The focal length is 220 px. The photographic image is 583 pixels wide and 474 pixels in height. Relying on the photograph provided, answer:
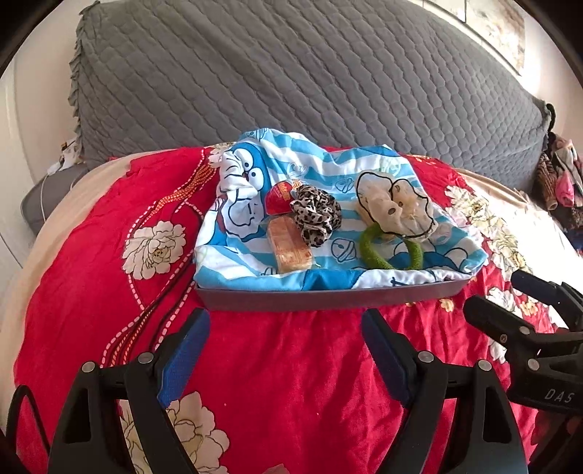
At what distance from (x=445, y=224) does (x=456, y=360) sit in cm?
16.5

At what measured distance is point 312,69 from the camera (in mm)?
419

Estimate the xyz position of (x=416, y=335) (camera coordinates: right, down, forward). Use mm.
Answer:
(130, 86, 190)

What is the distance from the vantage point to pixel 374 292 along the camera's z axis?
19.3cm

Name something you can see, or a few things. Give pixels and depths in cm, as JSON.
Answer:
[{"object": "leopard-print scrunchie", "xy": [315, 213], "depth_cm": 20.2}, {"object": "red bedspread", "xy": [291, 382], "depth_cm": 16.7}, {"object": "red packet", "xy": [278, 197], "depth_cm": 27.6}, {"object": "cream scrunchie", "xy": [395, 205], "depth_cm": 21.5}, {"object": "grey tray", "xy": [328, 297], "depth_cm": 19.6}, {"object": "wrapped snack bar", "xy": [289, 246], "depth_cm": 22.7}]

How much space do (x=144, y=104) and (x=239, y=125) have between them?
0.273 m

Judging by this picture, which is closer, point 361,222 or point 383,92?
point 361,222

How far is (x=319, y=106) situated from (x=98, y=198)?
54.1 cm

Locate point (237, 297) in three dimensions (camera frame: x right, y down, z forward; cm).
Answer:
(-4.5, 4.2, 19.0)

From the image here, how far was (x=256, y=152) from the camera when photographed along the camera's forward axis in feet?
0.975

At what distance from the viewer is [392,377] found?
7.2cm

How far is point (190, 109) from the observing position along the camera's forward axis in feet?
1.461

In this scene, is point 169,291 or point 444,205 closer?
point 169,291

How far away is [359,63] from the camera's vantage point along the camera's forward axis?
1.341 ft

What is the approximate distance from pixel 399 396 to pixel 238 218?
26.0 cm

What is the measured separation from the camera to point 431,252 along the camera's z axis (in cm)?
24.2

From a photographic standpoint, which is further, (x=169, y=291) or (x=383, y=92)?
(x=383, y=92)

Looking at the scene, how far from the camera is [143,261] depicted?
0.226 metres
